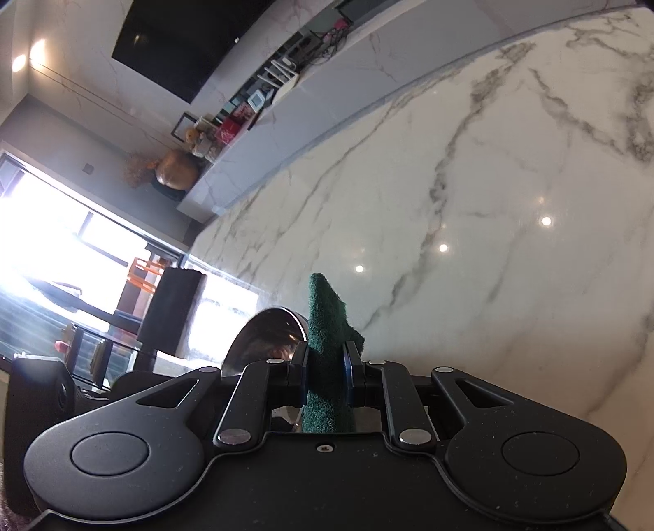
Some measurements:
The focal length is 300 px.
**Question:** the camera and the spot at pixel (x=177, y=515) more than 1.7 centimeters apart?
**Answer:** yep

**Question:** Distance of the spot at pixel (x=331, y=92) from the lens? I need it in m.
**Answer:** approx. 1.357 meters

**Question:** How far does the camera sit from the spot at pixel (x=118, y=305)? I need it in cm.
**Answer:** approx. 311.4 centimeters

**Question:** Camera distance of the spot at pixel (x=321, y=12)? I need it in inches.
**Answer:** approx. 46.2 inches

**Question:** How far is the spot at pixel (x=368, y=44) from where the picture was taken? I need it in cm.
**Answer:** approx. 108.7 centimeters

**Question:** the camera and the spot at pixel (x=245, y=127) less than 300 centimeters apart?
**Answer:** yep

